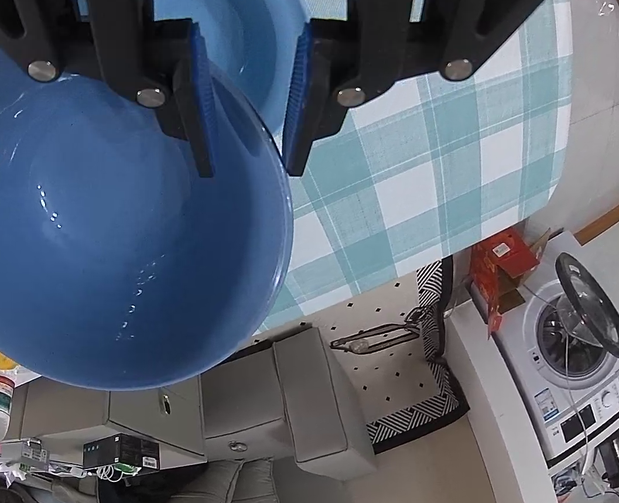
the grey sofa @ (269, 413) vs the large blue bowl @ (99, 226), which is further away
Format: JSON {"estimate": "grey sofa"}
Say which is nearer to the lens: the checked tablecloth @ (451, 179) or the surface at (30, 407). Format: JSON {"estimate": "checked tablecloth @ (451, 179)"}
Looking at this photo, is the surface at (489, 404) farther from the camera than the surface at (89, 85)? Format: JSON {"estimate": true}
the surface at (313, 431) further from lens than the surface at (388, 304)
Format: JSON {"estimate": false}
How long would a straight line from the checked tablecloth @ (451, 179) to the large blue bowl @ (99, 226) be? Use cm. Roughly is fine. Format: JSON {"estimate_cm": 40}
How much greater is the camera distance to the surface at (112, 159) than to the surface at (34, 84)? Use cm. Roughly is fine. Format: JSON {"estimate_cm": 5}
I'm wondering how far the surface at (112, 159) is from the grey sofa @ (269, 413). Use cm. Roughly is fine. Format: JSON {"estimate_cm": 117}
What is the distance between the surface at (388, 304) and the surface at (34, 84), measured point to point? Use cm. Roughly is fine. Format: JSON {"estimate_cm": 143}
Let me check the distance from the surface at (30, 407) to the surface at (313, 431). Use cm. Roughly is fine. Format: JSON {"estimate_cm": 88}
